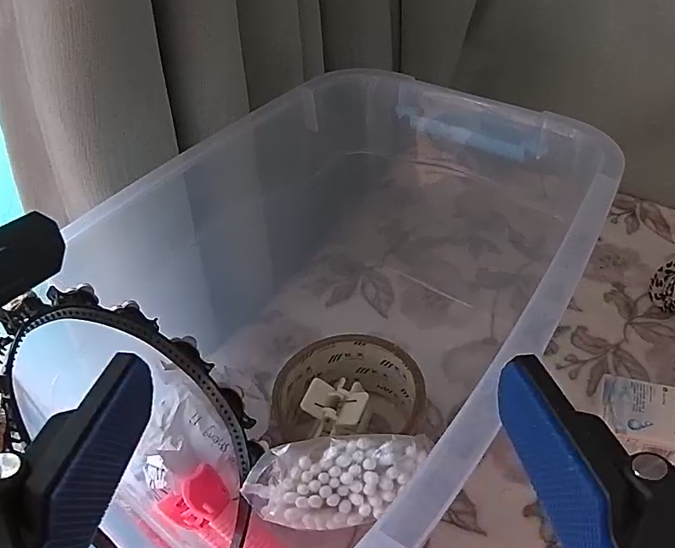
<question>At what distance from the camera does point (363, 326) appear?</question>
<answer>39.8 cm</answer>
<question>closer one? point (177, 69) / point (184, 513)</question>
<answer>point (184, 513)</answer>
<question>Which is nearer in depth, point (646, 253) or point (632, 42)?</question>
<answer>point (632, 42)</answer>
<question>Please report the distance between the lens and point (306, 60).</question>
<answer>45.2 cm</answer>
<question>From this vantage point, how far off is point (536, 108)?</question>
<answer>47.1 cm</answer>
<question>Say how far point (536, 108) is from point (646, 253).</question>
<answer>17.7 cm</answer>
